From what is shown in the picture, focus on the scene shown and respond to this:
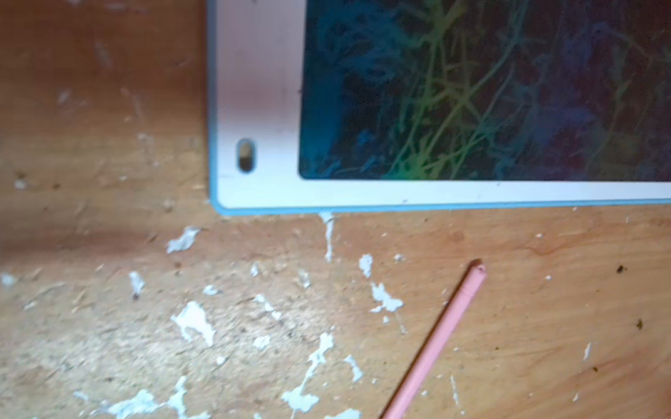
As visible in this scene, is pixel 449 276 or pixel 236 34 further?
pixel 449 276

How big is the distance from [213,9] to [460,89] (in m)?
0.094

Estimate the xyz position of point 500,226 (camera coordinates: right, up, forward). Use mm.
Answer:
(78, -8, 199)

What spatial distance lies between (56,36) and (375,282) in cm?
13.0

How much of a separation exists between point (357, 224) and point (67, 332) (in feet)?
0.346

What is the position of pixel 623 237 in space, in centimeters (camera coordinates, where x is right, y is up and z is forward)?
(16.6, -1.6, 24.2)

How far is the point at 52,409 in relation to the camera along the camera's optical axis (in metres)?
0.136

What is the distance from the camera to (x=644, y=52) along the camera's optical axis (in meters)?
0.205

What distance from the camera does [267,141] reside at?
14.1 cm

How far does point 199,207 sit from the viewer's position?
141 millimetres

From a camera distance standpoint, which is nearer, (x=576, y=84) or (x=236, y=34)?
(x=236, y=34)

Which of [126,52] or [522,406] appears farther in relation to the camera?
[522,406]

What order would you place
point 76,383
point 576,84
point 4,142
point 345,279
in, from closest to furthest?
1. point 4,142
2. point 76,383
3. point 345,279
4. point 576,84

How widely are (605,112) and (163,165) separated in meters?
0.197

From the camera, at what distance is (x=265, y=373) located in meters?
0.166

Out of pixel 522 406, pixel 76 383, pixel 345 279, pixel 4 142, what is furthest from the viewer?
pixel 522 406

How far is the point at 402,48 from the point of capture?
6.05 inches

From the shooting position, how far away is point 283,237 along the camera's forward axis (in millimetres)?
155

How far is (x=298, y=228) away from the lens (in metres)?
0.157

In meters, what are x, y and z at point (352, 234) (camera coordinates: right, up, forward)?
(0.007, -0.010, 0.167)

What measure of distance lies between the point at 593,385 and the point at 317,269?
0.228m

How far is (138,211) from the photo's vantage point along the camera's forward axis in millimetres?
133
